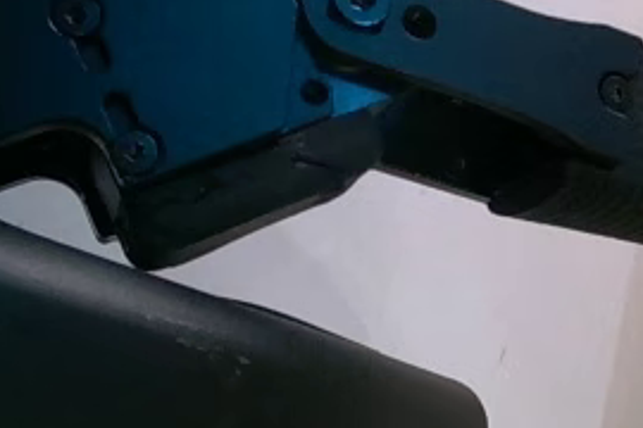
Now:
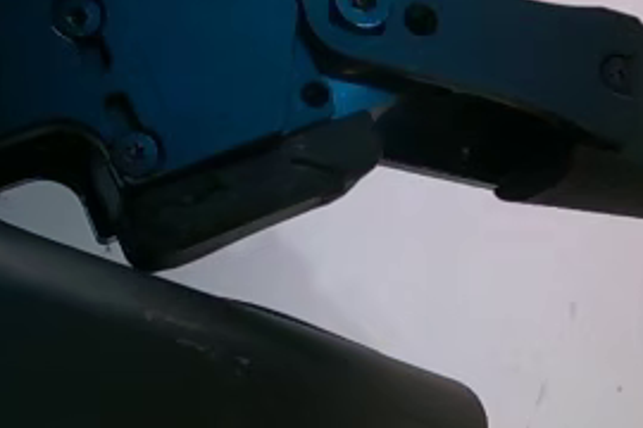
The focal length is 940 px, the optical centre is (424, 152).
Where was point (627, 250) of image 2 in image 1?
[570, 301]
